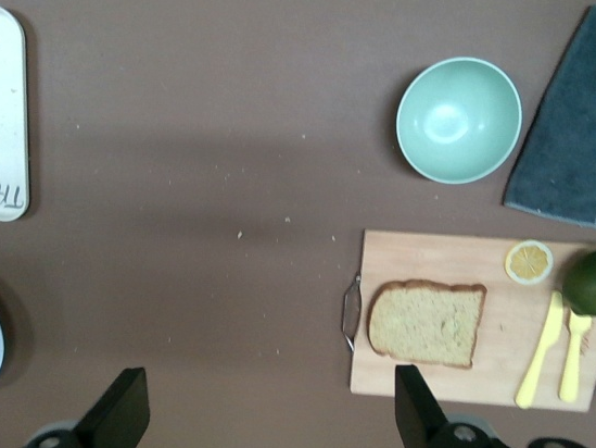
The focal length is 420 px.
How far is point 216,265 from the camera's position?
0.568 meters

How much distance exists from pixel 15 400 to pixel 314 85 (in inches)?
25.62

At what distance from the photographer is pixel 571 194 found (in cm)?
51.0

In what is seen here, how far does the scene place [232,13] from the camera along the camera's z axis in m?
0.485

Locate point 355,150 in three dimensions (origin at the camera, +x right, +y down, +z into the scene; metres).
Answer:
(0.071, -0.090, 0.516)

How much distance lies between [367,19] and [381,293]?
0.331 m

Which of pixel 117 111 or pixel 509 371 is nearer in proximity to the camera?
pixel 117 111

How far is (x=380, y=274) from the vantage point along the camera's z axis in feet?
1.783

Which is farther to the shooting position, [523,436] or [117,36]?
[523,436]

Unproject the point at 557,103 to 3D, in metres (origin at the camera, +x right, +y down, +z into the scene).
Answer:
(0.301, -0.139, 0.480)

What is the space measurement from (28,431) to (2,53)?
0.560 metres

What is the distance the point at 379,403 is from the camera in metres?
0.607

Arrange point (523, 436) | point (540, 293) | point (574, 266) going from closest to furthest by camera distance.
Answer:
point (574, 266), point (540, 293), point (523, 436)

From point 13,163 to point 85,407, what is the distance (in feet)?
1.231

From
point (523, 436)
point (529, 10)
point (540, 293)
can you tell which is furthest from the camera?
point (523, 436)

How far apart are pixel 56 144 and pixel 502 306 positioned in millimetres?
615

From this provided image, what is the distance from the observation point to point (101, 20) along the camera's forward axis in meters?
0.497

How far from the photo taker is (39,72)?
0.518 metres

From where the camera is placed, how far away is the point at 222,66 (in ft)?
1.644

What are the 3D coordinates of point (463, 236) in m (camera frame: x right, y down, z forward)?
(0.210, 0.016, 0.533)

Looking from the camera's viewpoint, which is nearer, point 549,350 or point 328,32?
point 328,32

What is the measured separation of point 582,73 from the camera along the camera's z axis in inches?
18.53

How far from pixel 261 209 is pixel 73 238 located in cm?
26.4
